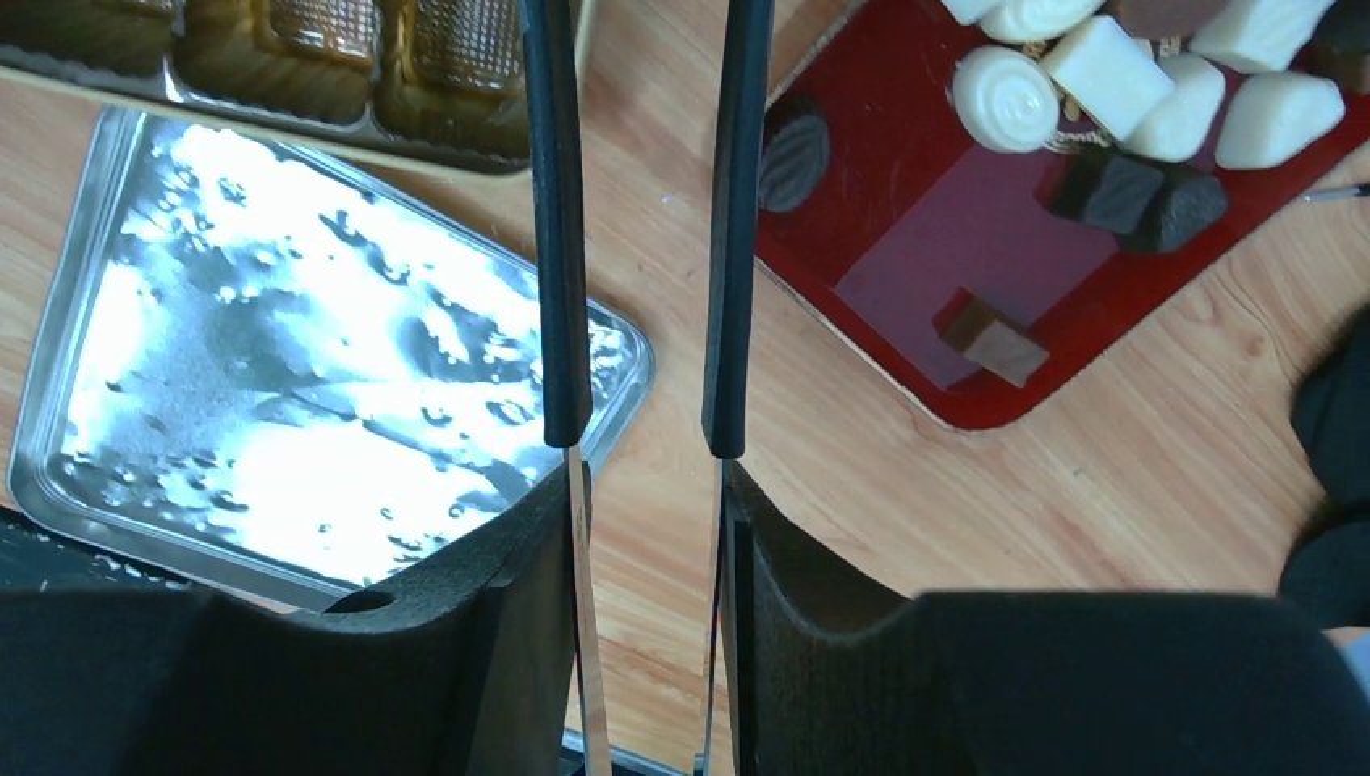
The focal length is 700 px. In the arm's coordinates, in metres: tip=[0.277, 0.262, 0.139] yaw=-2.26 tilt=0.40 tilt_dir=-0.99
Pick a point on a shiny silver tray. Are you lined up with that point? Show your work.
Shiny silver tray: pixel (278, 432)
Spot straight below the gripper: (623, 288)
Gap right in the picture ~ -0.134 m
Gap up in the picture ~ -0.052 m
Picture right, in the arm's axes = (cos(yaw), sin(yaw)) = (cos(-2.26), sin(-2.26)) = (-0.636, -0.772)
Picture up, in the arm's axes = (-sin(yaw), cos(yaw)) = (0.772, -0.636)
Move = gap right * picture right + gap up * picture up = -0.134 * (-0.636, -0.772) + (-0.052) * (0.772, -0.636) = (0.045, 0.137) m
Target = tip + move = (0.277, 0.262) + (0.045, 0.137) = (0.322, 0.399) m
Length of the move = sqrt(0.045**2 + 0.137**2) = 0.144 m
Lined up (within 0.02 m)? 0.144 >= 0.02, so no
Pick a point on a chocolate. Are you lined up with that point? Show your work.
Chocolate: pixel (1105, 193)
Spot straight below the gripper: (623, 288)
Gap right in the picture ~ 0.165 m
Gap up in the picture ~ 0.035 m
Picture right, in the arm's axes = (cos(yaw), sin(yaw)) = (cos(-2.26), sin(-2.26)) = (-0.636, -0.772)
Picture up, in the arm's axes = (-sin(yaw), cos(yaw)) = (0.772, -0.636)
Move = gap right * picture right + gap up * picture up = 0.165 * (-0.636, -0.772) + 0.035 * (0.772, -0.636) = (-0.078, -0.150) m
Target = tip + move = (0.277, 0.262) + (-0.078, -0.150) = (0.199, 0.112) m
Length of the move = sqrt((-0.078)**2 + (-0.150)**2) = 0.169 m
Lined up (within 0.02 m)? 0.169 >= 0.02, so no
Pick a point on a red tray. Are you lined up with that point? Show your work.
Red tray: pixel (920, 230)
Spot straight below the gripper: (623, 288)
Gap right in the picture ~ 0.109 m
Gap up in the picture ~ 0.019 m
Picture right, in the arm's axes = (cos(yaw), sin(yaw)) = (cos(-2.26), sin(-2.26)) = (-0.636, -0.772)
Picture up, in the arm's axes = (-sin(yaw), cos(yaw)) = (0.772, -0.636)
Move = gap right * picture right + gap up * picture up = 0.109 * (-0.636, -0.772) + 0.019 * (0.772, -0.636) = (-0.055, -0.096) m
Target = tip + move = (0.277, 0.262) + (-0.055, -0.096) = (0.222, 0.166) m
Length of the move = sqrt((-0.055)**2 + (-0.096)**2) = 0.111 m
Lined up (within 0.02 m)? 0.111 >= 0.02, so no
